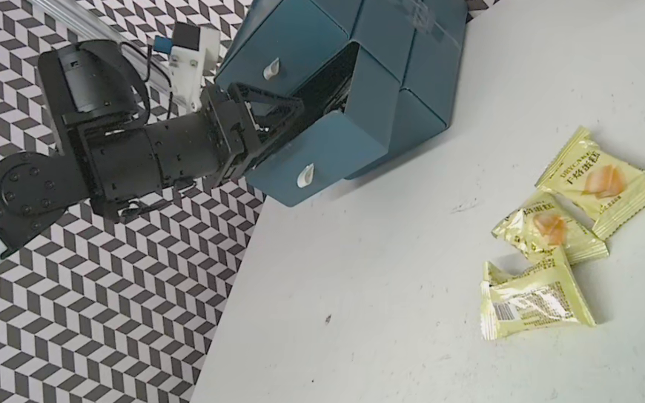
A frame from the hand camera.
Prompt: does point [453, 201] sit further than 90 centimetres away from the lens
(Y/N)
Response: N

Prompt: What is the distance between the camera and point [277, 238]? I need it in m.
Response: 0.747 metres

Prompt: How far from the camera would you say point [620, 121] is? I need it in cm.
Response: 37.7 centimetres

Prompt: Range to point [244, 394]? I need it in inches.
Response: 24.2 inches

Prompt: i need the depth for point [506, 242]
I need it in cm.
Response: 40.3 centimetres

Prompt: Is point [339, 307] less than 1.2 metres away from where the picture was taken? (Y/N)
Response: Y

